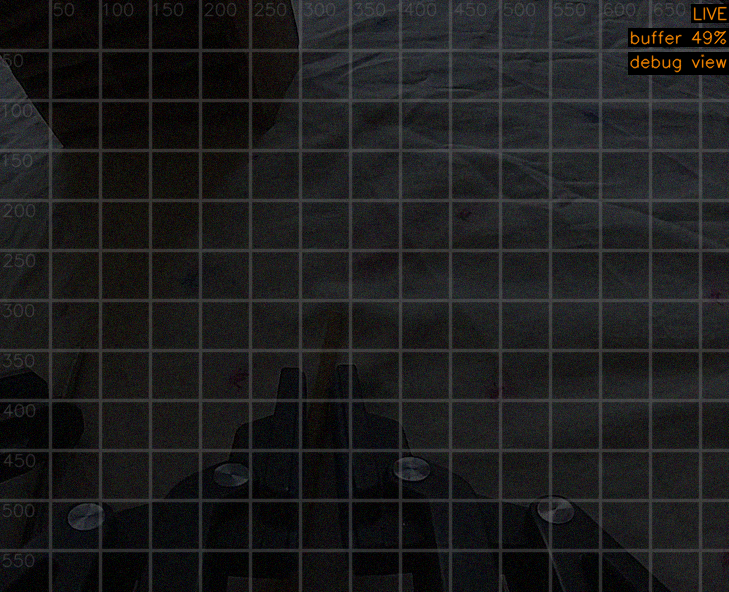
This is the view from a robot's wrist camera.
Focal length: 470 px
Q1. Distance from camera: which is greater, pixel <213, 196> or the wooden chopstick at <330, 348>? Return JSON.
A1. {"estimate": "pixel <213, 196>"}

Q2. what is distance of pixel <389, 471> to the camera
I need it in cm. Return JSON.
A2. {"estimate_cm": 8.3}

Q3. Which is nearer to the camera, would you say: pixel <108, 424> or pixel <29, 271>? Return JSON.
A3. {"estimate": "pixel <108, 424>"}

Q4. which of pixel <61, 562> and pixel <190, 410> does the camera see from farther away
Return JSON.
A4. {"estimate": "pixel <190, 410>"}

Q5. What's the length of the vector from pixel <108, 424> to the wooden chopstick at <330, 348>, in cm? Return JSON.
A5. {"estimate_cm": 7.5}

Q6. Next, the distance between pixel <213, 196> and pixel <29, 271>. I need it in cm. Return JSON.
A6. {"estimate_cm": 9.3}

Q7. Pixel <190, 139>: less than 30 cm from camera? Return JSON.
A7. {"estimate": true}

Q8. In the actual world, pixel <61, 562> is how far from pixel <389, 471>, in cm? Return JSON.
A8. {"estimate_cm": 5.9}

